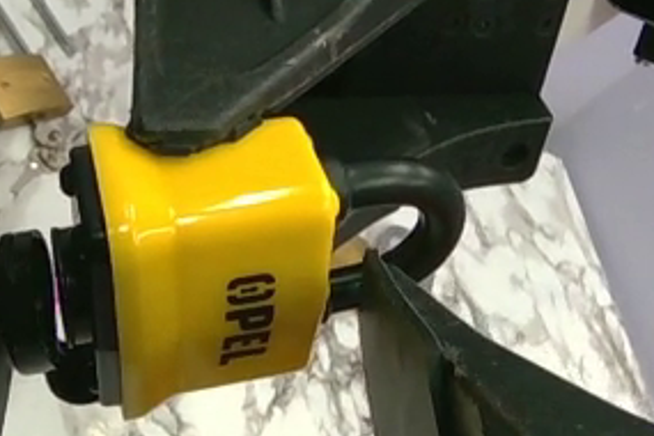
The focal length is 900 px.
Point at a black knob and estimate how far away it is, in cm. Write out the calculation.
Pixel: (33, 306)
Opposite edges: (17, 232), (28, 372)
Size in the image = √((28 − 17)² + (372 − 232)²) = 140 px
Actual size ≈ 2.3 cm
Distance = focal length × actual size ÷ size in the image = 900 × 2.3 ÷ 140 = 14.8 cm
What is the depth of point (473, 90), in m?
0.223
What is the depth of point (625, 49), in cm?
89.6
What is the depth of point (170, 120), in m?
0.129
